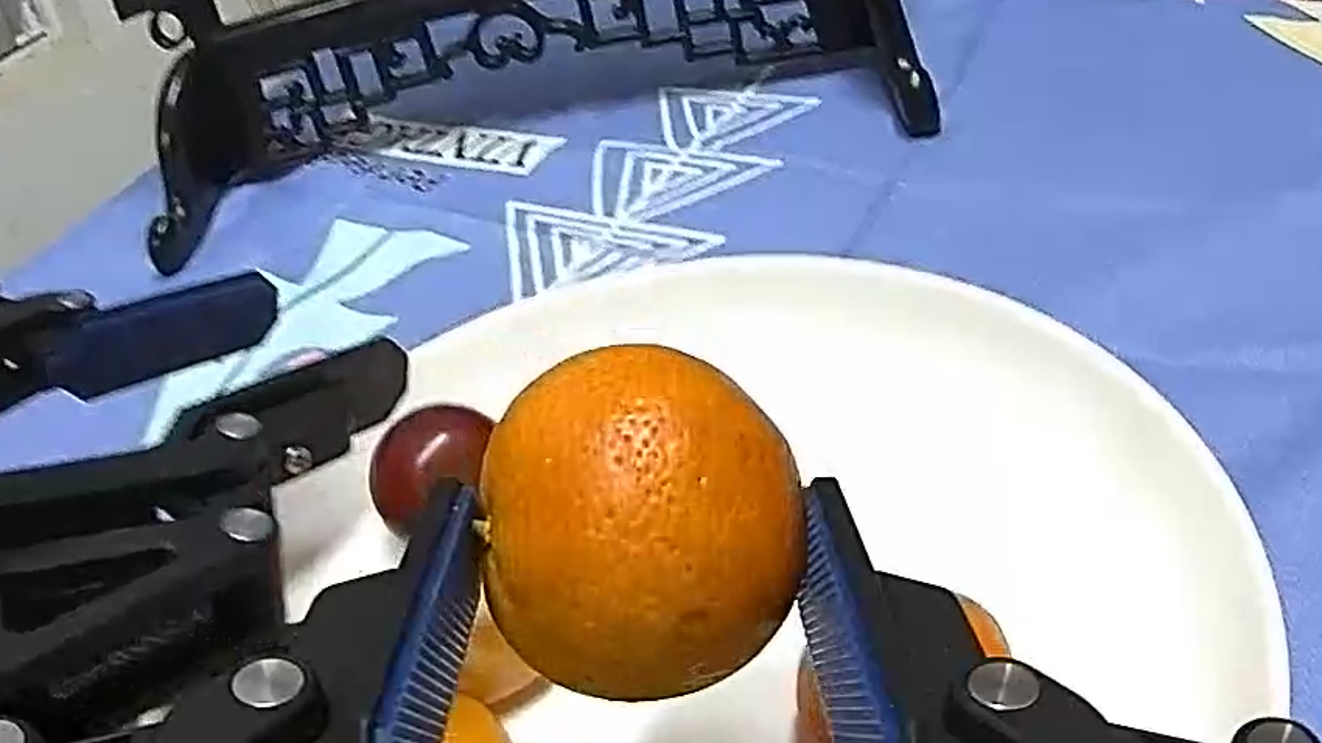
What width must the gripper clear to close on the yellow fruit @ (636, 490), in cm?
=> 4.0 cm
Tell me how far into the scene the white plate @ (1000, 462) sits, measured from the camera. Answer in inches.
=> 9.2 in
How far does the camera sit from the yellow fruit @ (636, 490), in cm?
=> 11.1 cm
